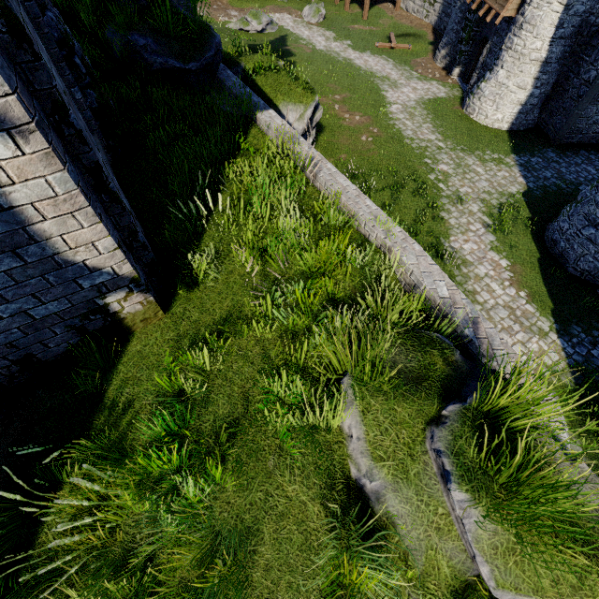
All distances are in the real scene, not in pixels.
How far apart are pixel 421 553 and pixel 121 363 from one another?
13.6ft

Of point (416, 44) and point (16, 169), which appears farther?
point (416, 44)

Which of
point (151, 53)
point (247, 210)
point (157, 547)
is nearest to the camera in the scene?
point (157, 547)

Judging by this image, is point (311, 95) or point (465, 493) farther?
point (311, 95)

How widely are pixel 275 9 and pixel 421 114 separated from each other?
74.9 ft

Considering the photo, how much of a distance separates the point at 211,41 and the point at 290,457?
33.1 ft

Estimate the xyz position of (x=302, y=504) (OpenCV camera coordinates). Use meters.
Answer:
(0.04, 2.26, 3.31)

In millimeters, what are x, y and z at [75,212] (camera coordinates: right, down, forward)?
(-2079, -803, 2777)

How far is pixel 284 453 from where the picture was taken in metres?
3.54

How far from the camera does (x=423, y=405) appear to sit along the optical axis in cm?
337

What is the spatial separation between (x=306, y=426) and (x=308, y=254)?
267cm

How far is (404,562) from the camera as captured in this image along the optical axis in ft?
8.99

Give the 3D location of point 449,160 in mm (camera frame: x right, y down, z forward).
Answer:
(8064, -7461, 16078)

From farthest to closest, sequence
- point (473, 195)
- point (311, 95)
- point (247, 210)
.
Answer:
point (473, 195)
point (311, 95)
point (247, 210)

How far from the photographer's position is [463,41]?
67.8ft

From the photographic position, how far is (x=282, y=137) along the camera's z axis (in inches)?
295

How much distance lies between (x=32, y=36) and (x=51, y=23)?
4158mm

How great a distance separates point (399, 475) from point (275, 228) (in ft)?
13.2

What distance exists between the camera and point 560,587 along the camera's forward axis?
2439 mm

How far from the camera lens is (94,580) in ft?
9.62

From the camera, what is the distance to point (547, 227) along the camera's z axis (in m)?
13.2

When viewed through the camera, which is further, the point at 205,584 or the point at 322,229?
the point at 322,229

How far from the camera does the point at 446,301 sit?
498 centimetres
